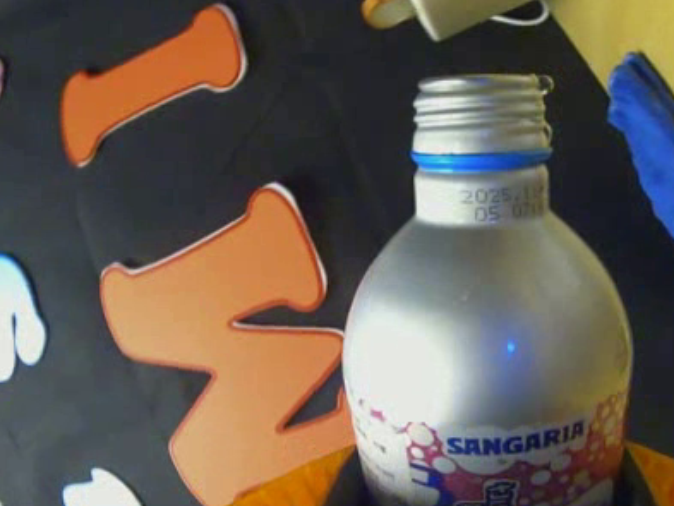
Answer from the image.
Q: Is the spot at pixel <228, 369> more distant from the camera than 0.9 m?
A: no
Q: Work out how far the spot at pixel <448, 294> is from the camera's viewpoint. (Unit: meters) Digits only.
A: 0.097
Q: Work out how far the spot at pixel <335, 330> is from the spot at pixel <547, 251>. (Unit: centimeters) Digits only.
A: 48.0
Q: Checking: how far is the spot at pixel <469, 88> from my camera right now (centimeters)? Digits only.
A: 9.5
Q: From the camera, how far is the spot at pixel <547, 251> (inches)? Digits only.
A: 3.8
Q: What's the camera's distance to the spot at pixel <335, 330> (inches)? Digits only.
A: 22.3
